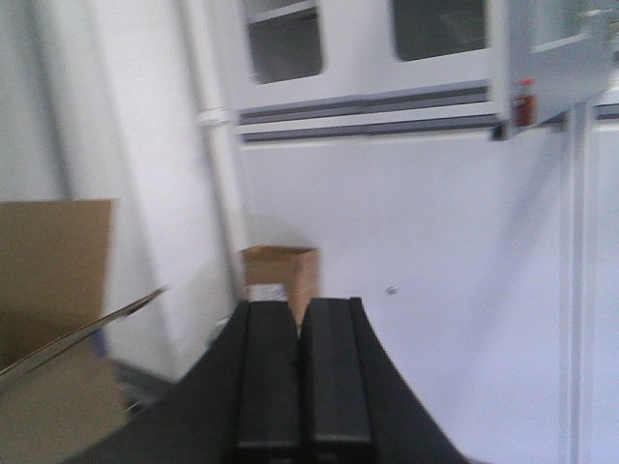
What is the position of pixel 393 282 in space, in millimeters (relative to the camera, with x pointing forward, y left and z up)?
(1301, -258, -199)

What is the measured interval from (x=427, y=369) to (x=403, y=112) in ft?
2.290

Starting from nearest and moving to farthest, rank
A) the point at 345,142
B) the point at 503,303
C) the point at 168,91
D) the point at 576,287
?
the point at 576,287 → the point at 503,303 → the point at 345,142 → the point at 168,91

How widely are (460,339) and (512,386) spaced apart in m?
0.156

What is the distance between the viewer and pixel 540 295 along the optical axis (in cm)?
107.8

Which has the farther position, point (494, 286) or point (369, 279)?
point (369, 279)

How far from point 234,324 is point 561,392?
1253mm

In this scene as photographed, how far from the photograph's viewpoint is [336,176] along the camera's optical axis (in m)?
1.324

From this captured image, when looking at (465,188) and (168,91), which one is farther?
(168,91)

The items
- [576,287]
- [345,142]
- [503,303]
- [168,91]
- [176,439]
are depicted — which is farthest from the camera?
[168,91]

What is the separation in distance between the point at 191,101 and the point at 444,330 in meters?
0.976

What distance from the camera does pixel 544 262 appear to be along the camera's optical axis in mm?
1054

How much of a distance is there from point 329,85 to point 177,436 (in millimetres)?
1235

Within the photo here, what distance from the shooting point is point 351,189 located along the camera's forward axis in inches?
51.43

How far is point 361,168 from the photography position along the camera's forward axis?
1269 millimetres

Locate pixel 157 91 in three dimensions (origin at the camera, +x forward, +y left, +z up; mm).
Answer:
(1367, 401, 337)

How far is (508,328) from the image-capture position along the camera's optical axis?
1.144 metres

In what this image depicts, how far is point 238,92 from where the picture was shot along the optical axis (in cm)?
143.7

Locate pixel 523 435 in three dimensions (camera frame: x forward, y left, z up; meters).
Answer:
(1.196, -0.560, -0.562)

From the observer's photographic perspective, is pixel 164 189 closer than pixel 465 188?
No

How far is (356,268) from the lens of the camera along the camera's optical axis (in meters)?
1.374

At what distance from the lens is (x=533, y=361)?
44.46 inches

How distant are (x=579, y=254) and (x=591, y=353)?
0.231 metres
